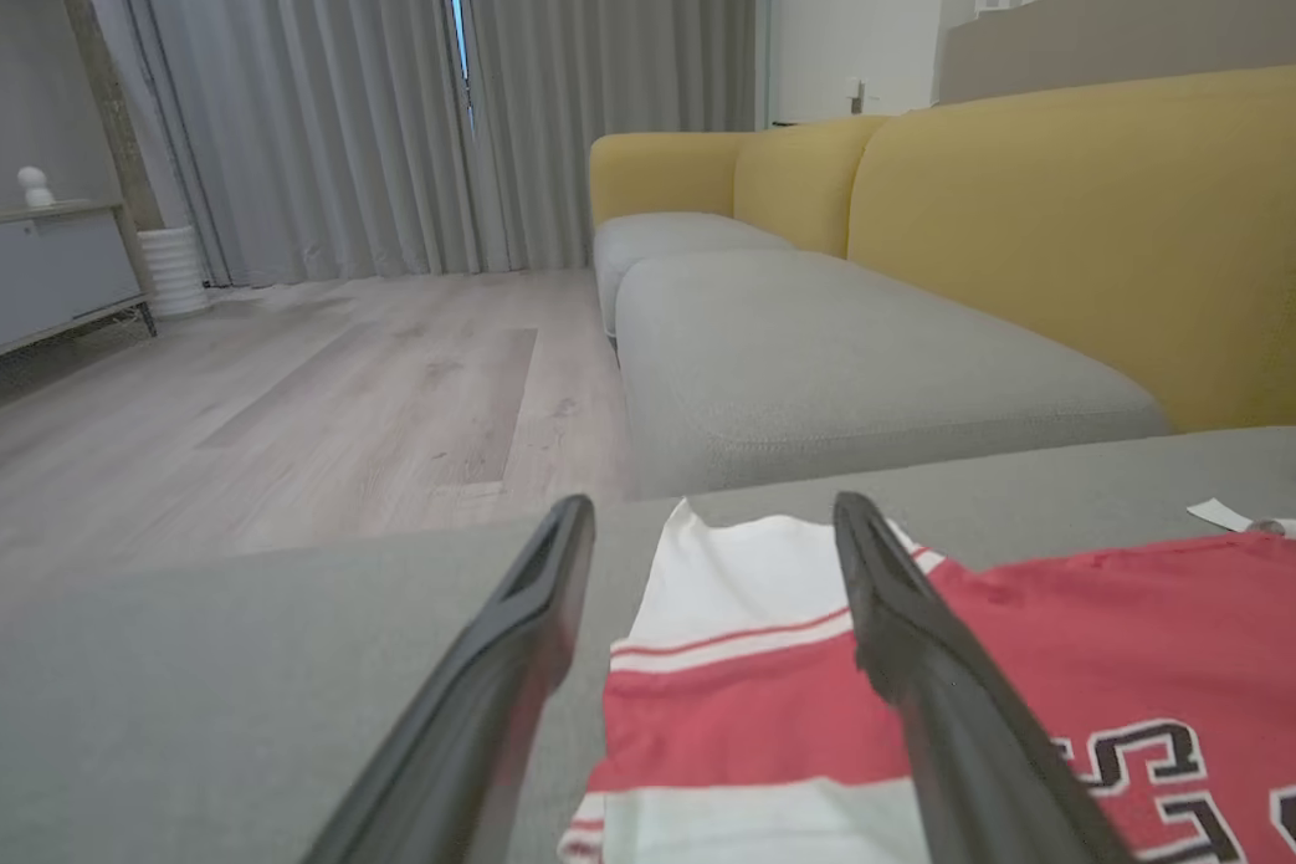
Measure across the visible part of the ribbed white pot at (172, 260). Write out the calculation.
Physical size ≈ 34.2 cm
Edges: (167, 228), (181, 314)
Apparent size = √((181 − 167)² + (314 − 228)²) = 87 px
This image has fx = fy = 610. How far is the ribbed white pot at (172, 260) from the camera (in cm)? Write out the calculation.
Distance = focal length × physical size / apparent size = 610 × 34.2 / 87 = 239.8 cm
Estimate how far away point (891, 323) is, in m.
0.808
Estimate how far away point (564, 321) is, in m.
2.357
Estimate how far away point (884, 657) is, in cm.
8.2
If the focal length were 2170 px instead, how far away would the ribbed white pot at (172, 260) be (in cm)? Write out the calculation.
Distance = focal length × physical size / apparent size = 2170 × 34.2 / 87 = 853.0 cm
